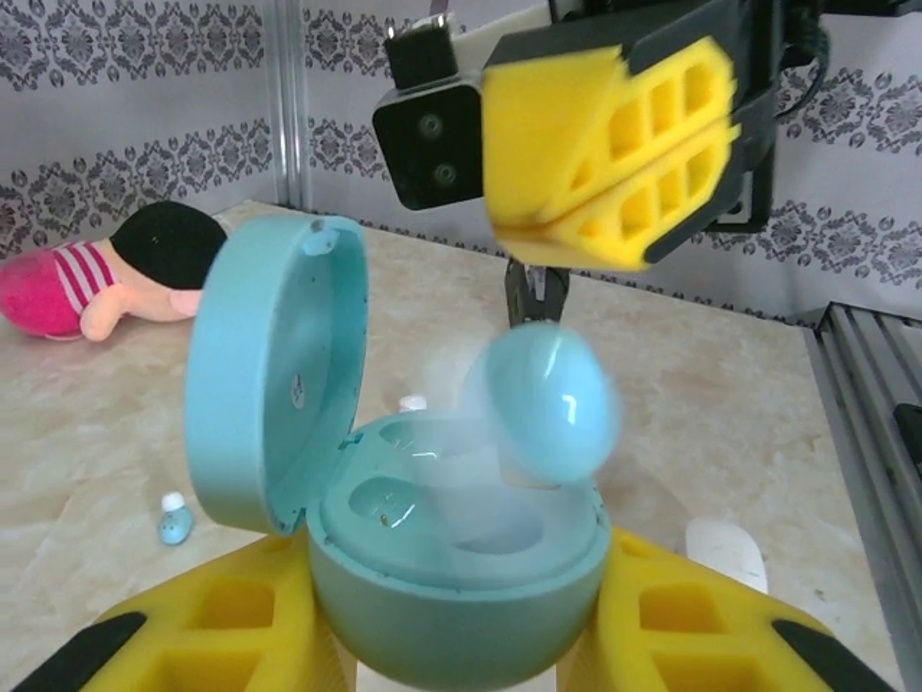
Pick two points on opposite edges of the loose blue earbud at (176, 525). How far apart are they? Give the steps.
Real span ≈ 2.8 cm
Edge pixels: (176, 492), (176, 545)
Apparent span = 545 - 492 = 53 px
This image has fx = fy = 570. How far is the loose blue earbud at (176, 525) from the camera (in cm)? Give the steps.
Depth = focal length * real span / apparent span = 570 * 2.8 / 53 = 30.1 cm
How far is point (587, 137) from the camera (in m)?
0.111
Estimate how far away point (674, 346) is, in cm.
53.8
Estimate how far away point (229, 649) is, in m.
0.057
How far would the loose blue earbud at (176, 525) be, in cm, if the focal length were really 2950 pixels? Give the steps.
Depth = focal length * real span / apparent span = 2950 * 2.8 / 53 = 155.8 cm
